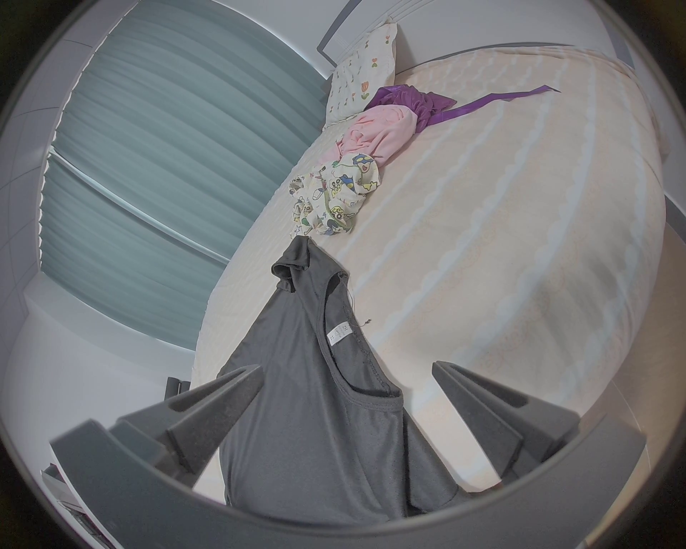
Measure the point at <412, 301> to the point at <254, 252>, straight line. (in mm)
772
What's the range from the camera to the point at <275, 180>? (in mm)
1404
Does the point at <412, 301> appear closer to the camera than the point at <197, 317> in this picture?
yes
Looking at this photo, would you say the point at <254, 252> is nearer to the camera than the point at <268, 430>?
no
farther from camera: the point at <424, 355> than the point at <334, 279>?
no
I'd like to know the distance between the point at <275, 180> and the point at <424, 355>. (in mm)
1649
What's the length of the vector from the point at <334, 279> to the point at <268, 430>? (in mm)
272
